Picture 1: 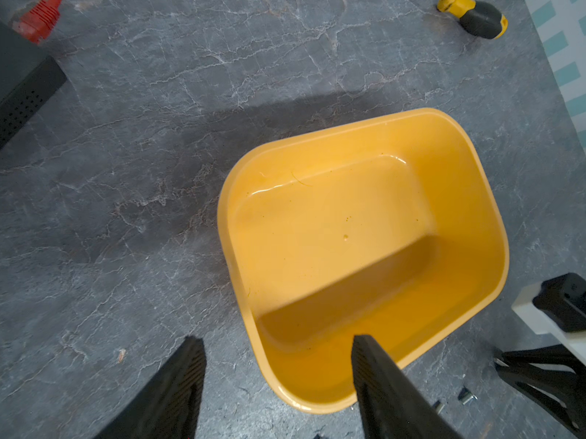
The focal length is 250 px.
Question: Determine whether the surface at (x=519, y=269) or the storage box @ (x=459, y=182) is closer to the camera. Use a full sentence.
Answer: Measured from the camera, the closer of the surface at (x=519, y=269) and the storage box @ (x=459, y=182) is the storage box @ (x=459, y=182).

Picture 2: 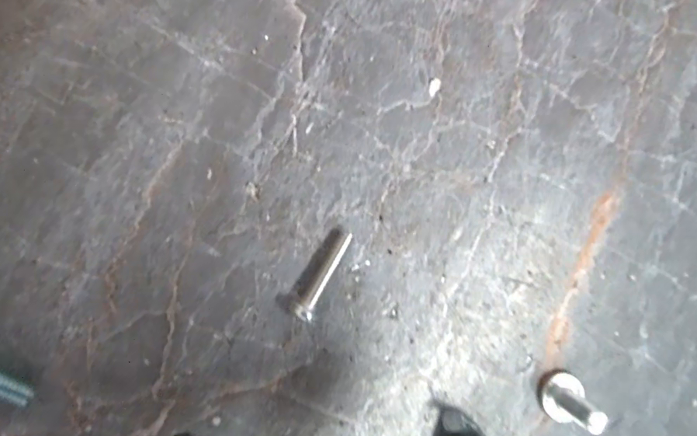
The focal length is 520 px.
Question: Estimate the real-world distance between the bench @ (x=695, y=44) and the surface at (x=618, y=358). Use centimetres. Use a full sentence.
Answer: distance from the bench @ (x=695, y=44) to the surface at (x=618, y=358) is roughly 8.3 cm

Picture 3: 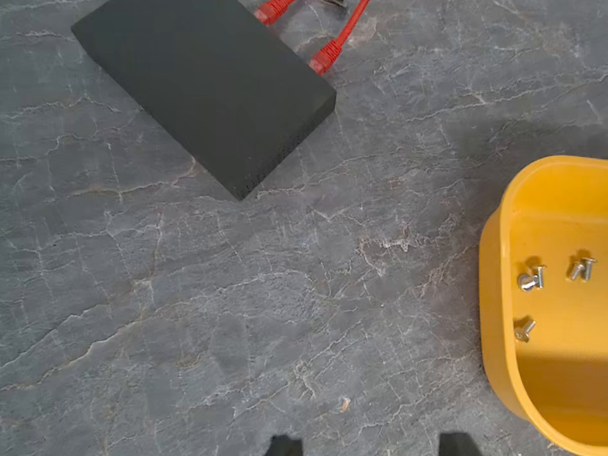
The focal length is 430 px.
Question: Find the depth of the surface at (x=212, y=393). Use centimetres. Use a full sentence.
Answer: The distance between the lens and the surface at (x=212, y=393) is 27.5 cm.

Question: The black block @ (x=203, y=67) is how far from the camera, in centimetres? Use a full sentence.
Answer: From the viewpoint of this photo, the black block @ (x=203, y=67) is 30.7 cm away.

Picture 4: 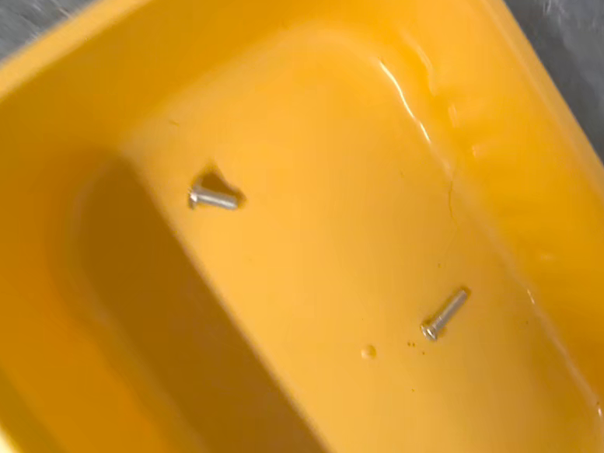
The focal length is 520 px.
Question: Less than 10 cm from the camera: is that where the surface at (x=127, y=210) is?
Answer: No.

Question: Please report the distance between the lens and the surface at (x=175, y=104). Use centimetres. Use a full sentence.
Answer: The camera is separated from the surface at (x=175, y=104) by 19.5 cm.

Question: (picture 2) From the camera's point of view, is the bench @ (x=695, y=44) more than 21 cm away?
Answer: No.

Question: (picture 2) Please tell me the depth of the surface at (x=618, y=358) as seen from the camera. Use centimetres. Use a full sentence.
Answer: The scene depth at the surface at (x=618, y=358) is 14.7 cm.

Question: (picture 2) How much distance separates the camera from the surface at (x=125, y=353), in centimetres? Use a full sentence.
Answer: The distance between the lens and the surface at (x=125, y=353) is 12.2 cm.

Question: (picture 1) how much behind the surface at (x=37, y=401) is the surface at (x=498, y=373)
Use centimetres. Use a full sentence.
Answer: The camera's distance to the surface at (x=498, y=373) is greater than its distance to the surface at (x=37, y=401) by 15.6 cm.

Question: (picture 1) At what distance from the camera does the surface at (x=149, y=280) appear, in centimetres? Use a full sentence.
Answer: The picture puts the surface at (x=149, y=280) at a depth of 17.9 cm.

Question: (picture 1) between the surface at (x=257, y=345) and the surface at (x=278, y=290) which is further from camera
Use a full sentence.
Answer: Comparing the surface at (x=278, y=290) and the surface at (x=257, y=345), the more distant object is the surface at (x=278, y=290).

